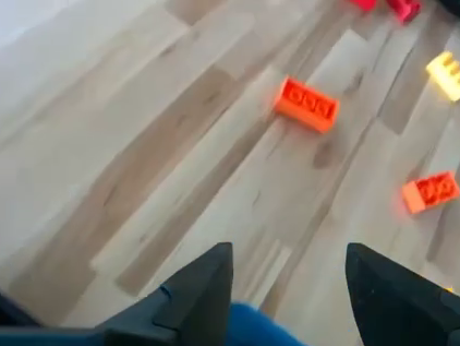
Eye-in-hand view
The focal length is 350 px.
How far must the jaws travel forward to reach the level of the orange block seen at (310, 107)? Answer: About 28.7 centimeters
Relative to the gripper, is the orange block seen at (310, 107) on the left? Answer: No
